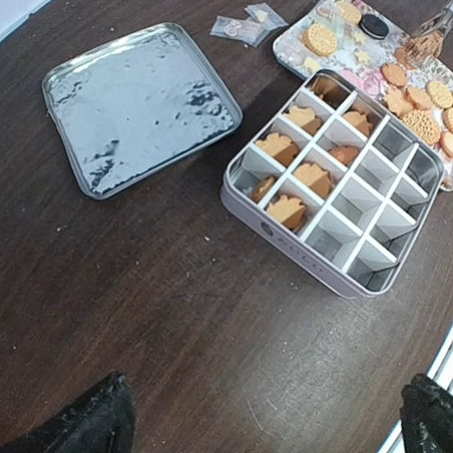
up/down move to align with the floral tray @ (359, 57) (tool frame) - 12.3 centimetres up.
the floral tray @ (359, 57) lateral displacement from the jaws - 12.5 centimetres to the right.
approach-axis distance from the jaw tips to the floral tray @ (359, 57) - 41.2 centimetres.
